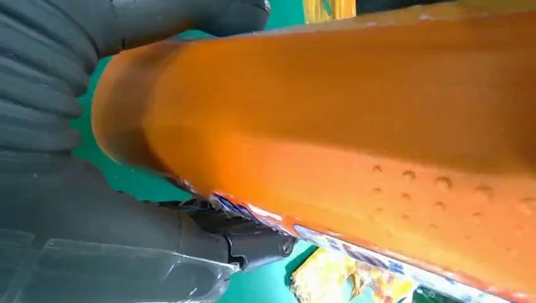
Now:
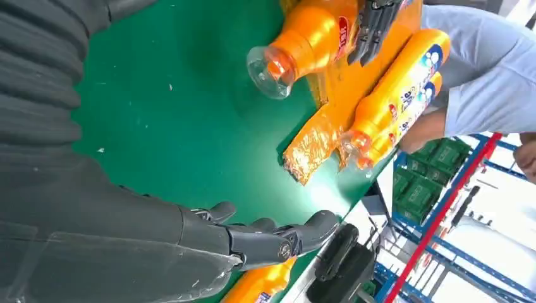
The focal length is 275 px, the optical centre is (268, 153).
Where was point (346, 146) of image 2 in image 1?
[361, 274]
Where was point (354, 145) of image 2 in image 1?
[373, 276]
